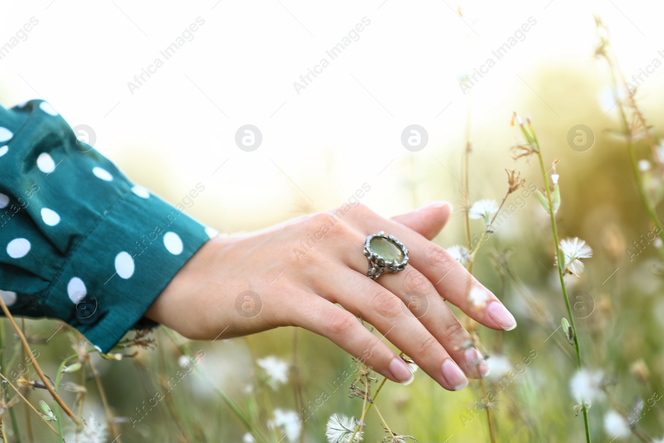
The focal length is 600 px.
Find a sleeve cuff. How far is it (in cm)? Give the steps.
Location: (123, 266)
Edge pixels: (69, 323), (177, 209)
Apparent span = √((177 - 69)² + (323 - 209)²) = 157 px
Physical span ≈ 8.5 cm
Distance = focal length · physical span / apparent span = 600 · 8.5 / 157 = 32.5 cm
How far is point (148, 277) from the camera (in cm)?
32.7
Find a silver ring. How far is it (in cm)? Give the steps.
Location: (384, 254)
Edge pixels: (364, 240), (403, 269)
Apparent span = √((403 - 364)² + (269 - 240)²) = 49 px
Physical span ≈ 2.6 cm
Distance = focal length · physical span / apparent span = 600 · 2.6 / 49 = 31.8 cm
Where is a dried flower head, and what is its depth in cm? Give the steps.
Location: (575, 254)
Edge pixels: (574, 238), (577, 276)
Apparent span = √((577 - 574)² + (276 - 238)²) = 38 px
Physical span ≈ 1.7 cm
Distance = focal length · physical span / apparent span = 600 · 1.7 / 38 = 26.8 cm
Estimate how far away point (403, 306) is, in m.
0.303
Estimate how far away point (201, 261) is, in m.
0.341
